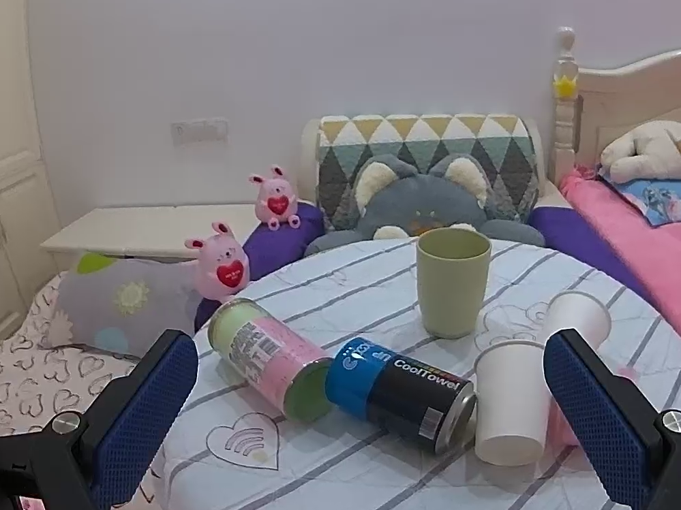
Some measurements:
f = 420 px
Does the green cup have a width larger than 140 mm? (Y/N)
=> N
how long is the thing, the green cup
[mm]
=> close to 123 mm
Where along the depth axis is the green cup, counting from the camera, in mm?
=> 404 mm.
